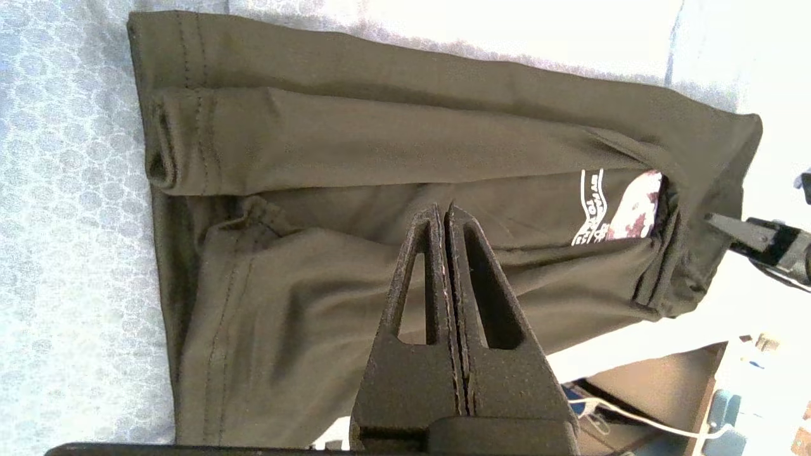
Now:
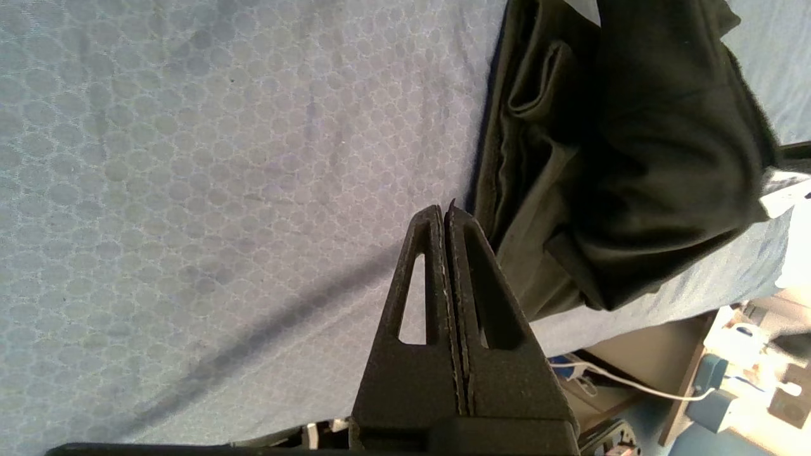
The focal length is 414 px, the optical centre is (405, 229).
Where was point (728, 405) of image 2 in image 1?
[745, 443]
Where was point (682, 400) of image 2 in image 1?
[697, 438]
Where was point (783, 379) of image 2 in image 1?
[804, 415]
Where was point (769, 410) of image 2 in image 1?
[792, 449]
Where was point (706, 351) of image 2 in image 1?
[717, 386]
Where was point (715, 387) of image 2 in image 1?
[730, 424]
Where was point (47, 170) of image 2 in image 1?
[118, 210]
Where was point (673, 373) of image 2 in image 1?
[687, 409]
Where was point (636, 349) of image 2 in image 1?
[647, 384]
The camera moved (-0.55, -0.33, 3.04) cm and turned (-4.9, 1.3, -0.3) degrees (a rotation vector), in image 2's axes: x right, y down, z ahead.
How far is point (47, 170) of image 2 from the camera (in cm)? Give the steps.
In image 1: (118, 210)
Lens distortion: small
Corrected for the turn = (118, 210) rotated by (4.9, -1.3, 0.3) degrees = (102, 172)
Parallax in x = 102 - 47 = 55 px
Pixels from centre = 102 - 405 = -303 px
Depth = (focal length · move right - pixels from centre · move ahead) / parallax = (414 · (-0.55) - (-303) · 3.04) / 55 = (-227.7 - (-921.12)) / 55 = 693.42 / 55 = 12.6 cm
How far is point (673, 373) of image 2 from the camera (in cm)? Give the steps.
In image 1: (687, 409)
Lens distortion: small
Corrected for the turn = (687, 409) rotated by (4.9, -1.3, 0.3) degrees = (664, 367)
Parallax in x = 664 - 673 = -9 px, too small to triangulate
Estimated depth ≈ 108.4 cm
